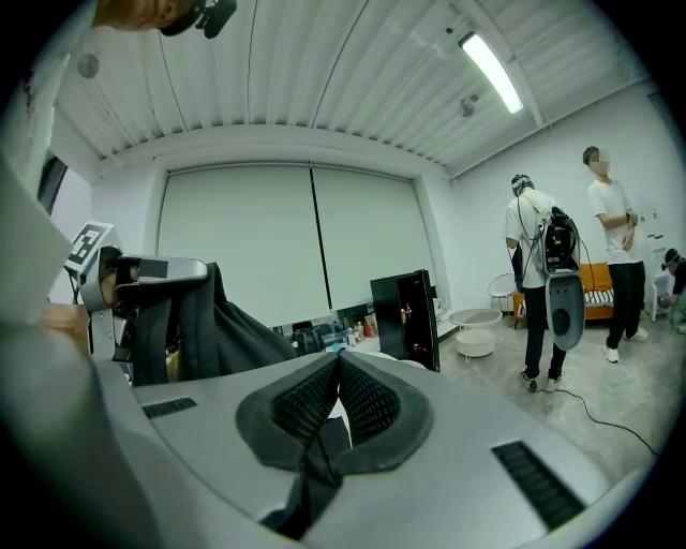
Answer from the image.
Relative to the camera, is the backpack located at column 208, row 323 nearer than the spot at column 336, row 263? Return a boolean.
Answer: true
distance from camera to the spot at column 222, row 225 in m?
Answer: Roughly 1.38 m from the viewpoint.
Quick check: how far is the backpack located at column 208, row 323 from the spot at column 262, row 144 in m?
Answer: It's about 2.01 m.
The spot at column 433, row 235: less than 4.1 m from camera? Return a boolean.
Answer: true
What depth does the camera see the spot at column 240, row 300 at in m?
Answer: Its depth is about 1.36 m.
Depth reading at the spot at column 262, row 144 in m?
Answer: It's about 1.38 m away.
